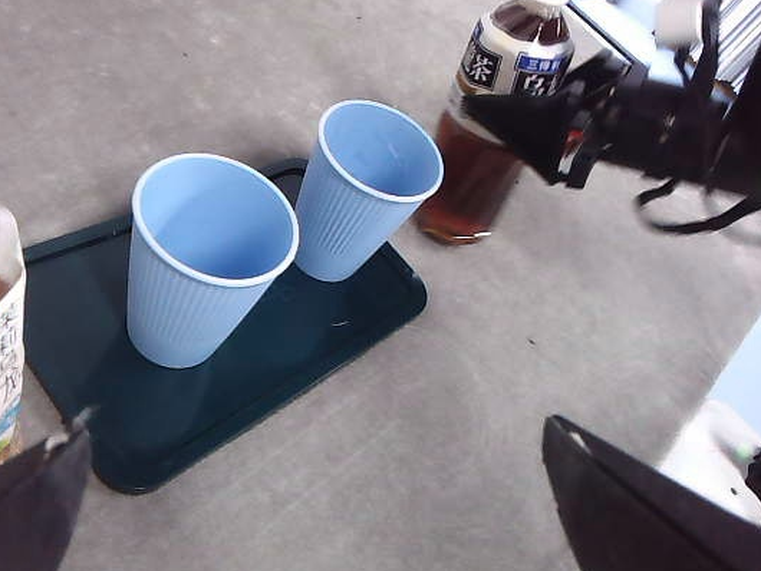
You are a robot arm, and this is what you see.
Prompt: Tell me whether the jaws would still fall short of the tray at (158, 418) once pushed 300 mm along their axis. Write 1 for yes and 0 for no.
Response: 0

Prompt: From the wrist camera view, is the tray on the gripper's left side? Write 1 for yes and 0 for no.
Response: 1

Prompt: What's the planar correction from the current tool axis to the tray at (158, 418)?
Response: left by 91 mm, down by 129 mm

